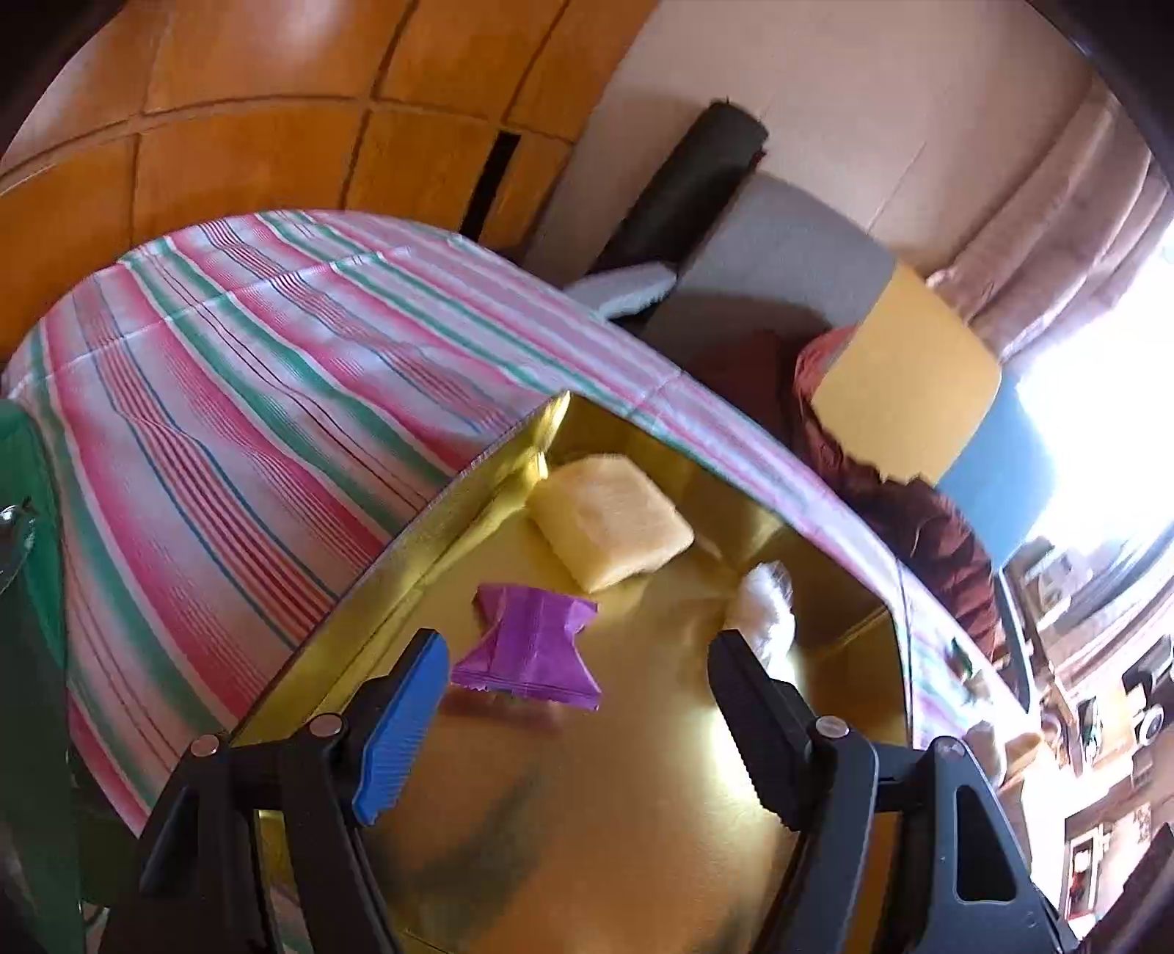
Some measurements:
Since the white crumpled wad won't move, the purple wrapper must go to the right in the image to meet it.
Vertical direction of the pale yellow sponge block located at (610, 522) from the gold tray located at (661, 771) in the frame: up
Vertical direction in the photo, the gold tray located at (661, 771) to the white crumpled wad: up.
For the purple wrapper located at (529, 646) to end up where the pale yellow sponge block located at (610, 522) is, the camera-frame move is 3 centimetres right, 5 centimetres up and 5 centimetres forward.
